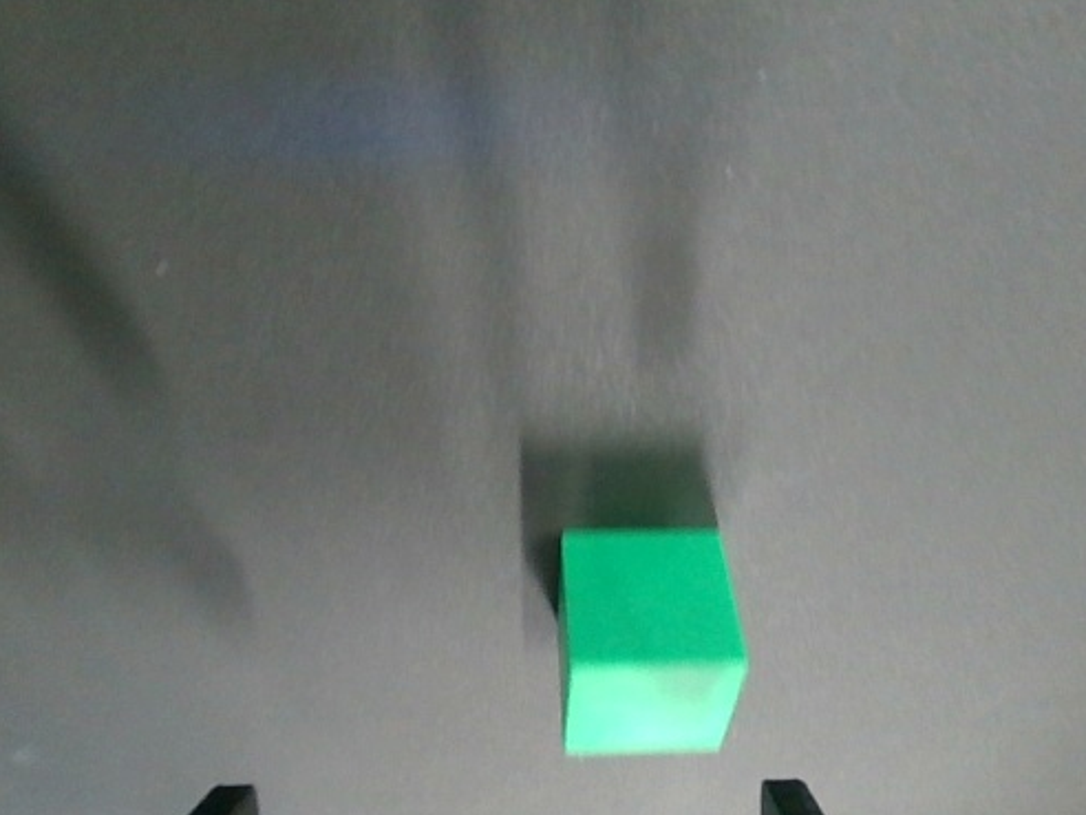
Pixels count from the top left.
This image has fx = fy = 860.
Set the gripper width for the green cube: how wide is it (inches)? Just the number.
1.4

